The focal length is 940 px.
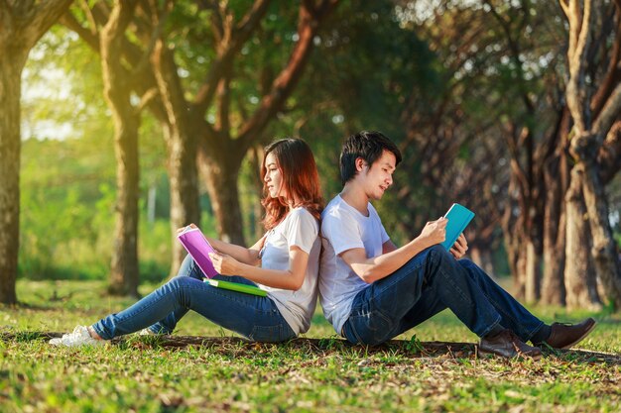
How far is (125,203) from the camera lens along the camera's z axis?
52.8ft

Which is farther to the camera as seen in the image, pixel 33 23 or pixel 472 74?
pixel 472 74

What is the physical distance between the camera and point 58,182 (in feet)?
130

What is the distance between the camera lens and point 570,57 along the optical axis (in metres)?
13.2

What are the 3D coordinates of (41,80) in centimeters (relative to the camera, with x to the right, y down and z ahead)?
(-622, -291, 2166)

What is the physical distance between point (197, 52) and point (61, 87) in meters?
3.84

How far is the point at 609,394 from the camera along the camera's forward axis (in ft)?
17.4

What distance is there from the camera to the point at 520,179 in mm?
20859

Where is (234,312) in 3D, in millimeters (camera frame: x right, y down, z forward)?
(-508, 711, 6277)

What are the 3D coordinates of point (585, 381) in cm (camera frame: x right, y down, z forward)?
(167, 107, 569)

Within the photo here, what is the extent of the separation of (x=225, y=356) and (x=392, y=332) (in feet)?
3.75

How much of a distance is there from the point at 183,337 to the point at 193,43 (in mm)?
13969

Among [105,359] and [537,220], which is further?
[537,220]

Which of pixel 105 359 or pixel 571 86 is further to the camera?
pixel 571 86

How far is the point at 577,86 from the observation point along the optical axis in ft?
43.6

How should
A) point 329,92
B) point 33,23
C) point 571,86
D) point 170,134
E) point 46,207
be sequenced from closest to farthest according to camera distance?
point 33,23
point 571,86
point 170,134
point 329,92
point 46,207

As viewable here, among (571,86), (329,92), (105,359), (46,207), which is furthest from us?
(46,207)

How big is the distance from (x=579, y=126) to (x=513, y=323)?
7.52 metres

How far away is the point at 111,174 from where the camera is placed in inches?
1286

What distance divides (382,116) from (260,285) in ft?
52.3

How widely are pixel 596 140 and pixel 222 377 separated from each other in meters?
9.52

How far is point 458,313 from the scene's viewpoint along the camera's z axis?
6227 millimetres

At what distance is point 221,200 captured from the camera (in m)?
20.0
